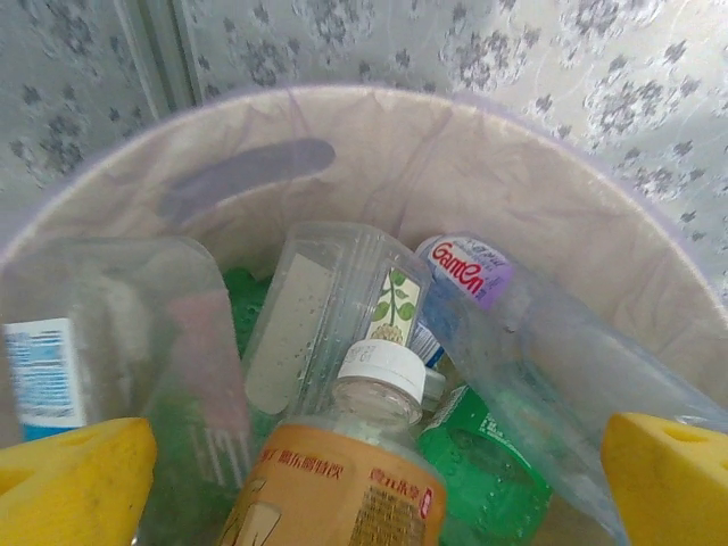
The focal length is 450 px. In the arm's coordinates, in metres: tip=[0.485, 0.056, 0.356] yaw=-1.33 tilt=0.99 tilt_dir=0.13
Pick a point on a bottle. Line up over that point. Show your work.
Bottle: at (339, 477)
Spot straight below the gripper: (359, 459)
Gap right in the image: about -0.005 m
Gap up in the image: about -0.005 m
Image right, in the arm's axes = (cos(yaw), sin(yaw)) = (cos(-1.33), sin(-1.33)) = (0.238, -0.971)
Image up, in the arm's axes = (-sin(yaw), cos(yaw)) = (0.971, 0.238)
Move = gap right * image right + gap up * image up = -0.005 * (0.238, -0.971) + (-0.005) * (0.971, 0.238) = (-0.006, 0.004) m
New position = tip + move = (0.485, 0.056) + (-0.006, 0.004) = (0.479, 0.060) m
Length of the move = sqrt((-0.006)^2 + 0.004^2) = 0.007 m
Already lined up (within 0.02 m)? 0.007 < 0.02, so yes
